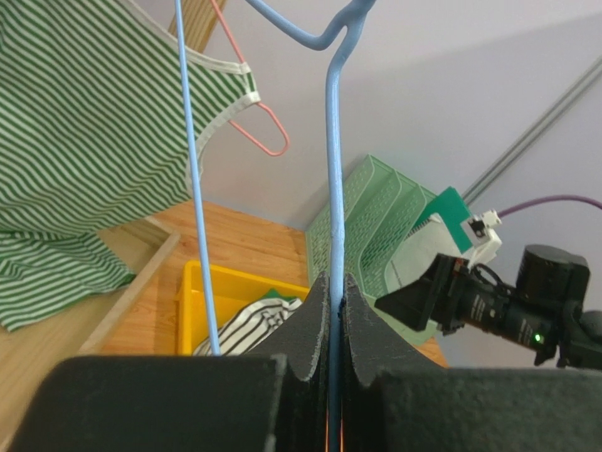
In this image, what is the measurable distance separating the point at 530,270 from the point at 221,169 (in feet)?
2.17

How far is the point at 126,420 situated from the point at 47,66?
0.56m

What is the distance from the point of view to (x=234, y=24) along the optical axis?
716 millimetres

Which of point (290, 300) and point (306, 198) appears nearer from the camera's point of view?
point (290, 300)

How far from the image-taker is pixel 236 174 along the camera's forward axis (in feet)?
3.03

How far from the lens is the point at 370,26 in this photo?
761 millimetres

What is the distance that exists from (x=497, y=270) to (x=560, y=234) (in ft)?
0.57

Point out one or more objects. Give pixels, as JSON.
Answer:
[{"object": "bare blue hanger", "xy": [336, 188]}]

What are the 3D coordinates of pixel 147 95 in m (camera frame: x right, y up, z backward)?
(-0.175, 0.150, -0.487)

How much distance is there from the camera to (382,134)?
93.0cm

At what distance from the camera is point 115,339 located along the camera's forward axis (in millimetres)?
604

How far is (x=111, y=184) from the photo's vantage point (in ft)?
1.76

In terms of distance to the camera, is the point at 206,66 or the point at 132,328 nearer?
the point at 206,66

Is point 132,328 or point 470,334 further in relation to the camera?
point 470,334

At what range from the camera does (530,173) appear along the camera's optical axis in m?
1.00

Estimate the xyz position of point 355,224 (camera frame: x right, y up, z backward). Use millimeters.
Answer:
(132, 4, -970)

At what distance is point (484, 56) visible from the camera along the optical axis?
0.85 meters

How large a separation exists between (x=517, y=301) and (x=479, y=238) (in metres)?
0.09
